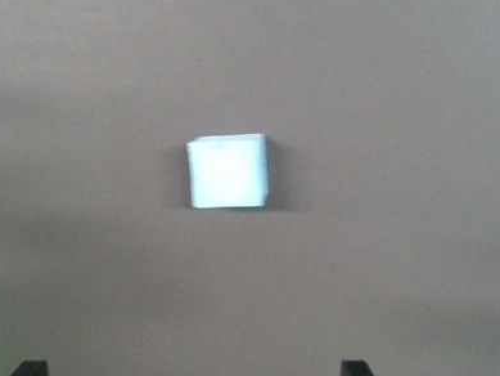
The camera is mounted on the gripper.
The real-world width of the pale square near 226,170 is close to 7.4 centimetres.
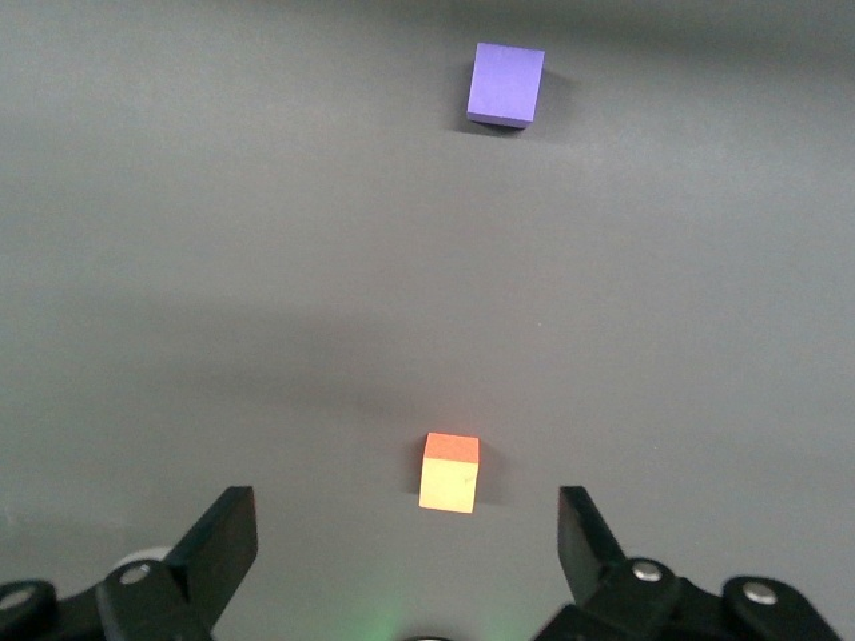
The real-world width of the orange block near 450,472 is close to 6.1 centimetres.
